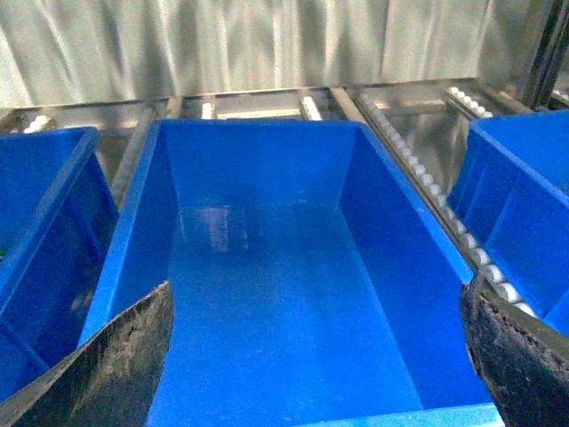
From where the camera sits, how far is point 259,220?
66.0 centimetres

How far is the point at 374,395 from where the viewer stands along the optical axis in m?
0.42

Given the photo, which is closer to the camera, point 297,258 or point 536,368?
point 536,368

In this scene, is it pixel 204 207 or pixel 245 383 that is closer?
pixel 245 383

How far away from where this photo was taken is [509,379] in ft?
0.27

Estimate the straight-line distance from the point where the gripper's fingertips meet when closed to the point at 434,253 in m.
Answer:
0.33

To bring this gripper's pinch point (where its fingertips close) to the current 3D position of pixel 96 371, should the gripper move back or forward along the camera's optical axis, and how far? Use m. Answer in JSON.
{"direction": "back", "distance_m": 0.030}

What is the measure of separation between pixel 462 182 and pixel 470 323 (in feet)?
2.08

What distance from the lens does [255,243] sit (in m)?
0.61

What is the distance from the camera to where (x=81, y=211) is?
0.45 meters

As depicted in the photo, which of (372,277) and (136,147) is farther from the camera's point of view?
(136,147)

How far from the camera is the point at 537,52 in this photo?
0.92m

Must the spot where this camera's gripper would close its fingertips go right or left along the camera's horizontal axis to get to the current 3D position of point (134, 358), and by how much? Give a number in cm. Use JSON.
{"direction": "left", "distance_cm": 4.2}

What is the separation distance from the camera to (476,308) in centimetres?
9.2

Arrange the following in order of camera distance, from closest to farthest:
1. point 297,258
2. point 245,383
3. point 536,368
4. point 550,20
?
point 536,368 < point 245,383 < point 297,258 < point 550,20

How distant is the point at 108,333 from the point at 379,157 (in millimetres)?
516

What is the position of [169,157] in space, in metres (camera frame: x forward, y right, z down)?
(0.611, -0.199, -0.104)

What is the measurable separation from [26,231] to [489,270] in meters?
0.60

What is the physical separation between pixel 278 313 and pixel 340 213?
0.857 ft

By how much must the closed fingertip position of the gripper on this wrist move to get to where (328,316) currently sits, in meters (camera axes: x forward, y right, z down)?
(0.405, 0.055, 0.118)

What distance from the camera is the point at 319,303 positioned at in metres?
0.52

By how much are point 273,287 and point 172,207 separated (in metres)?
0.23

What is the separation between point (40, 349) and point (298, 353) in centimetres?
28.8

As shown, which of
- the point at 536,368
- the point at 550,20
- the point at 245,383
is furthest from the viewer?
the point at 550,20

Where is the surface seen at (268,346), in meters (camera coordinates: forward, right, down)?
(0.463, -0.020, 0.168)

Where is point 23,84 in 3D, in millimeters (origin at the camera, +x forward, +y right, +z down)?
(930, -692, -355)

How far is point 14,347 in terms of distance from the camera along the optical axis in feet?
1.05
